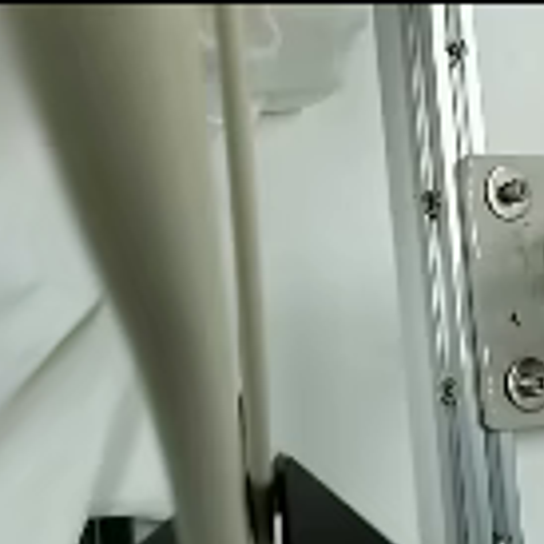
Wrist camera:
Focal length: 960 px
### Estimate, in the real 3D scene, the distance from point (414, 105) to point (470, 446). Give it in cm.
12.8

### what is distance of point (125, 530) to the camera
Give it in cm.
28.8

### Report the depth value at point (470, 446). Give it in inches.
13.7

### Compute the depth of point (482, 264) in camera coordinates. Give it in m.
0.353

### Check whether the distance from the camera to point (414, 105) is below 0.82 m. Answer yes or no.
yes

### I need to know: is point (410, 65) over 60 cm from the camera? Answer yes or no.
no

